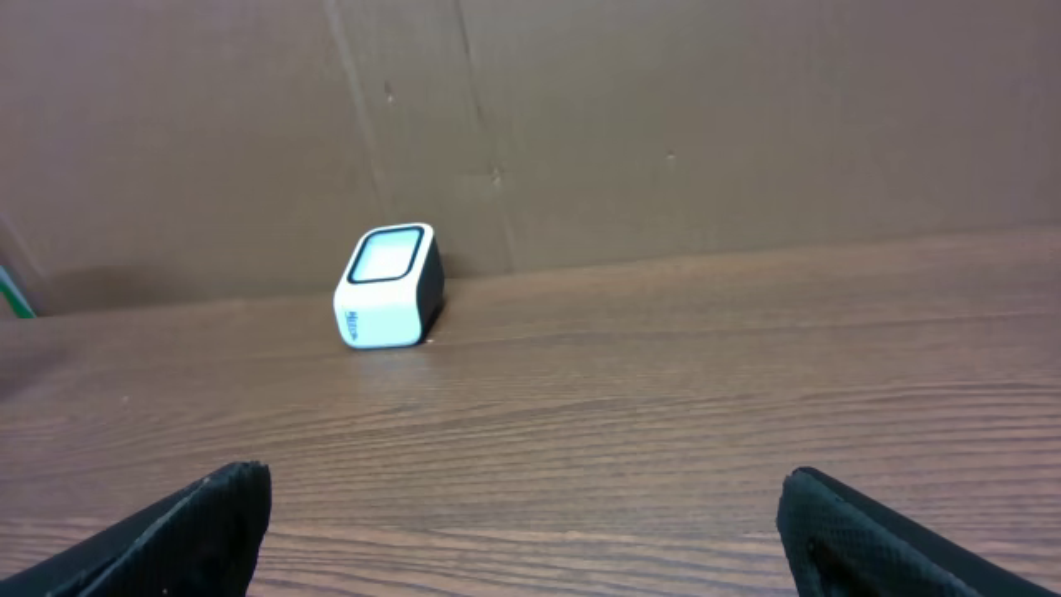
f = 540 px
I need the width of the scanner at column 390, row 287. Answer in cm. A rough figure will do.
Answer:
about 11 cm
